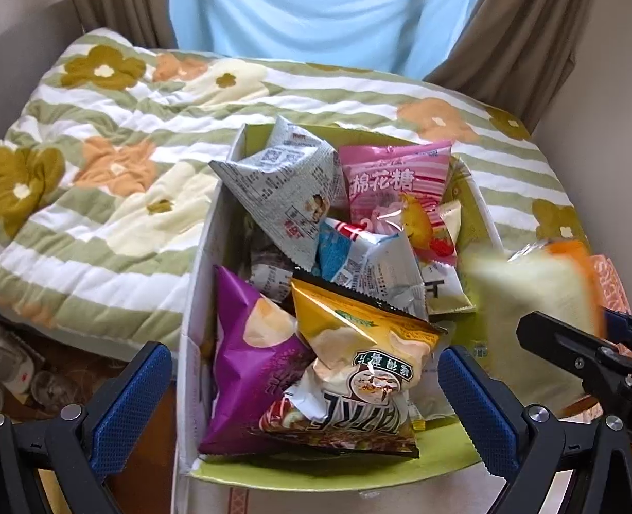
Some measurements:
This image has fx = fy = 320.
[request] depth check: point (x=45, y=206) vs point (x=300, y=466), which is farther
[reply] That would be point (x=45, y=206).
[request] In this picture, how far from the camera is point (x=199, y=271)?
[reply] 0.208m.
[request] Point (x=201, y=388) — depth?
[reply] I'd say 0.191m.
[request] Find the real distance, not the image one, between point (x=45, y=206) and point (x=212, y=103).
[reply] Roughly 0.595m in a straight line.
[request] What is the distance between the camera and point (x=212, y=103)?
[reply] Looks like 0.888m.
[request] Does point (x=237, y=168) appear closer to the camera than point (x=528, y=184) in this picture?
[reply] yes
